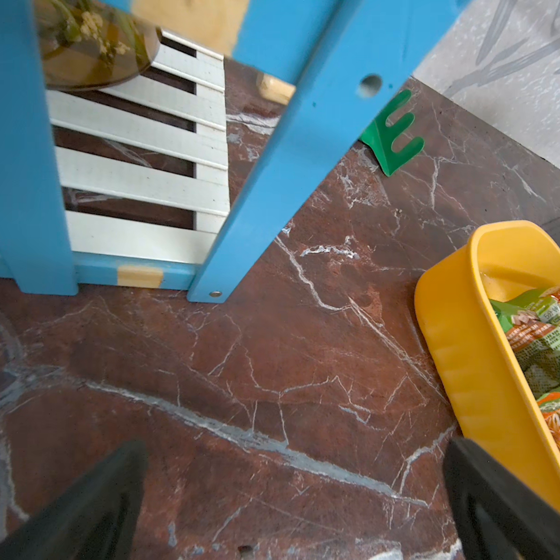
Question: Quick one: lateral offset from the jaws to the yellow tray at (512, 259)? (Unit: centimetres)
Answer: right: 21.0 centimetres

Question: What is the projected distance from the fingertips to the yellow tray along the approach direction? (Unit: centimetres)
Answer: 21.4 centimetres

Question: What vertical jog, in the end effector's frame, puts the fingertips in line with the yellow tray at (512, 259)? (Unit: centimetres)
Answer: down: 3.3 centimetres

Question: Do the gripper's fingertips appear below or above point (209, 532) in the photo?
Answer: above

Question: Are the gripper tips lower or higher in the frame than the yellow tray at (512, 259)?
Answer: lower

